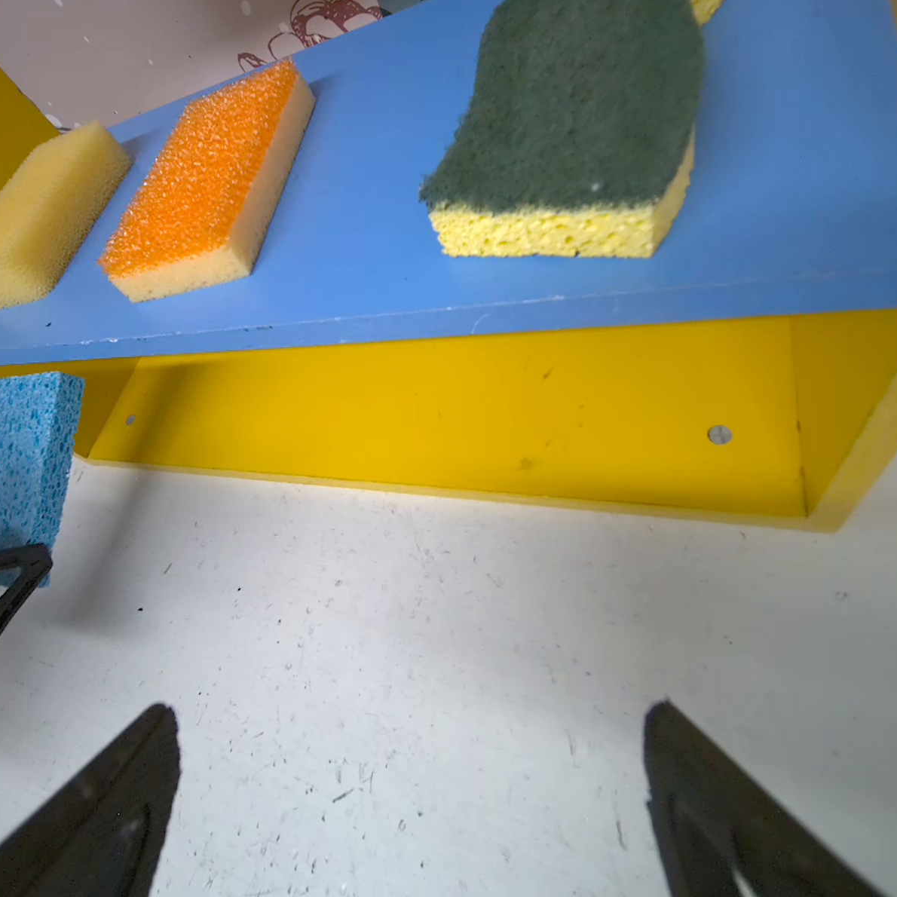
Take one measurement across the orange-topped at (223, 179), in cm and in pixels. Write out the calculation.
Real size ≈ 12.3 cm
Edge pixels: (154, 297), (292, 64)
Apparent size = sqrt((292 - 154)^2 + (297 - 64)^2) = 271 px
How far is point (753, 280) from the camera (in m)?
0.120
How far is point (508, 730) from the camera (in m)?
0.225
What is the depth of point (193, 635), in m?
0.316
